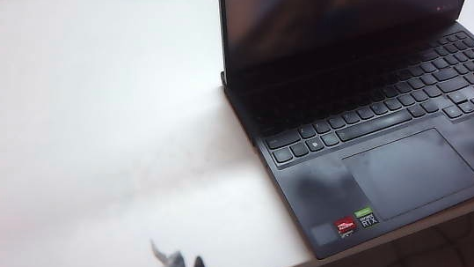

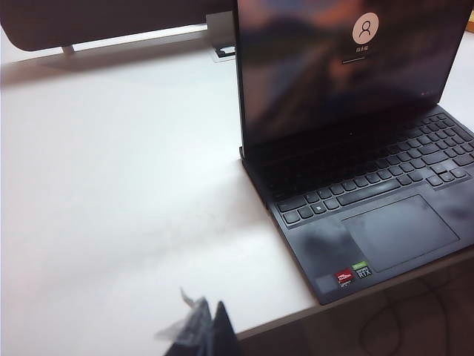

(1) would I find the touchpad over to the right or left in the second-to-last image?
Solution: right
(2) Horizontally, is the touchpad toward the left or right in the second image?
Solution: right
